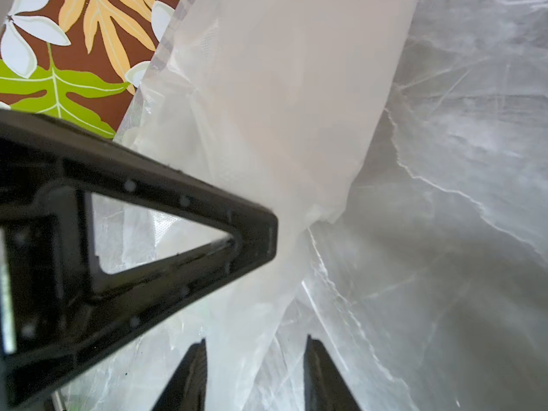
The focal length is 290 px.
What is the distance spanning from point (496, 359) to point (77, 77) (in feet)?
1.93

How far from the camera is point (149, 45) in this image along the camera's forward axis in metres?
0.53

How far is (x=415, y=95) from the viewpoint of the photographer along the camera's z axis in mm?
190

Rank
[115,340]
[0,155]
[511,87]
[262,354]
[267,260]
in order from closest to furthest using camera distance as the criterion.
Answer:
[0,155], [115,340], [267,260], [511,87], [262,354]

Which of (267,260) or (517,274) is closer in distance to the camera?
(267,260)

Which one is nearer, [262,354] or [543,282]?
[543,282]

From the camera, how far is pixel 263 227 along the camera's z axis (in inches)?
3.77

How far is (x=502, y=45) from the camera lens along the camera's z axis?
0.17m

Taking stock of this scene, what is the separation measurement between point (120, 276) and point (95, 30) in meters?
0.53

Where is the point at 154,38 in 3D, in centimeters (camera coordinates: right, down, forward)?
(-23.1, -30.0, 53.0)

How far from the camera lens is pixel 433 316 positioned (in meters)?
0.15

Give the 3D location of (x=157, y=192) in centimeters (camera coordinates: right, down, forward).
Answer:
(-3.1, -0.3, 7.6)

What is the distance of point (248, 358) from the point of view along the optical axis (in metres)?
0.20

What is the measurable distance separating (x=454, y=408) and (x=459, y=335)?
1.10 inches

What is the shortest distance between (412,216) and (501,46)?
0.10 m

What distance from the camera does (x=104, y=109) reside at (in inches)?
19.42

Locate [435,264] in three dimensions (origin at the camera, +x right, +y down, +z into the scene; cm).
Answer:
(8.0, 2.7, 15.7)

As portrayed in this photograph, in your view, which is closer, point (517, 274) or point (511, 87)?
point (517, 274)

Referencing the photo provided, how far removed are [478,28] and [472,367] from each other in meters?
0.17

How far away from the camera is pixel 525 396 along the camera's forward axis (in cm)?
12.7

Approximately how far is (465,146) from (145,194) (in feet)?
0.55

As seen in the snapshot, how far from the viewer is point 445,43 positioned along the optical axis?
0.19 metres

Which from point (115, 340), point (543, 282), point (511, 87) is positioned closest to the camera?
point (115, 340)
